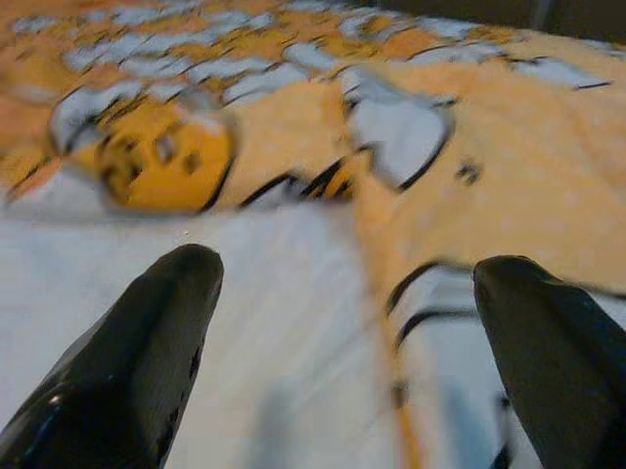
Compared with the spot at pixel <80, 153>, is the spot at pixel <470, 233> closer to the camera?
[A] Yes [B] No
[A] Yes
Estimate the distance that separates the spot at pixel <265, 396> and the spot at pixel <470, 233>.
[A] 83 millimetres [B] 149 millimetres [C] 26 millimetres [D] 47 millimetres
[B] 149 millimetres
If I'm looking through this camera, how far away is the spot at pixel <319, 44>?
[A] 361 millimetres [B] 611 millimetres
[B] 611 millimetres
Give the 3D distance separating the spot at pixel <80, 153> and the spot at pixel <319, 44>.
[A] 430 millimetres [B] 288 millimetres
[A] 430 millimetres
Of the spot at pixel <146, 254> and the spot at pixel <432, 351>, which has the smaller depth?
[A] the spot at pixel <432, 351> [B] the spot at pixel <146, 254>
[A] the spot at pixel <432, 351>
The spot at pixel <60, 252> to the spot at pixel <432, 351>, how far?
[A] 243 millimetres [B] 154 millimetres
[A] 243 millimetres
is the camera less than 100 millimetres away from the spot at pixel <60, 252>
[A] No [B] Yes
[A] No
